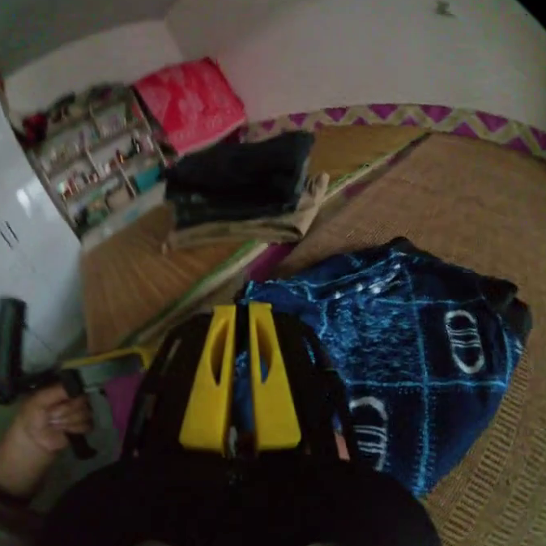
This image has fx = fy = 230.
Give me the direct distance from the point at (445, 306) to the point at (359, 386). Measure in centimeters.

My estimate is 20 cm.

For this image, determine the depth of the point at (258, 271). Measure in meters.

Around 0.54 m.

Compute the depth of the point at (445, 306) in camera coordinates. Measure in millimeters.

It's about 317 mm away.

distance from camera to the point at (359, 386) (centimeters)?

The point at (359, 386) sits about 27 cm away.

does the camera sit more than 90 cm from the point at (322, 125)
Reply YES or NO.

YES

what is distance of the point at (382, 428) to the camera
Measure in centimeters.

Maybe 22 cm.

